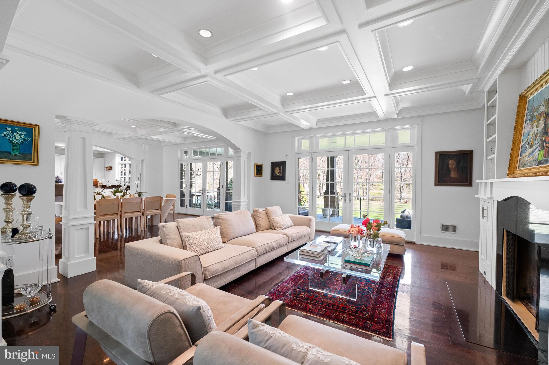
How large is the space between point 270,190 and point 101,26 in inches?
208

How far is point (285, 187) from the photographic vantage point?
22.7ft

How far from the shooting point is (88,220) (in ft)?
11.5

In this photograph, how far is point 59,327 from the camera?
2.20m

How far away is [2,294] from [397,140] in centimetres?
636

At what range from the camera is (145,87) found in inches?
150

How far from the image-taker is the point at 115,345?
1240mm

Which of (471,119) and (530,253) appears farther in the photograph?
(471,119)

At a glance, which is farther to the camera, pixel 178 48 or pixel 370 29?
pixel 178 48

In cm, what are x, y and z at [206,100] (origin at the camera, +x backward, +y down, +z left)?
(-495, -155, 130)

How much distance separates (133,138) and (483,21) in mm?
8031

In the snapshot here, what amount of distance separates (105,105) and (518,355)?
200 inches

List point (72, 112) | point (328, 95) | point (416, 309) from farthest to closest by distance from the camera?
point (328, 95), point (72, 112), point (416, 309)

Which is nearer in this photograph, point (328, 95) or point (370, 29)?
point (370, 29)

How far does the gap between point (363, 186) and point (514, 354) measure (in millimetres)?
4137

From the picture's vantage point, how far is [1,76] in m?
2.68

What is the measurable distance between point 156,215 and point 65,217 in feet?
11.6

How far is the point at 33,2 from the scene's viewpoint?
2.22 metres

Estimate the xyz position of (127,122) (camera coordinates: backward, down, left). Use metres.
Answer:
(-6.51, -1.50, 3.69)

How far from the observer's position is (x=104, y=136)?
7.59 m

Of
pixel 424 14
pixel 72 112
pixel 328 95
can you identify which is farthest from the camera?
pixel 328 95

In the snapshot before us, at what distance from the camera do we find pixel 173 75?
3.43m

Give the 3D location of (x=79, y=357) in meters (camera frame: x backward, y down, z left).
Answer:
(-1.48, 1.00, 1.11)
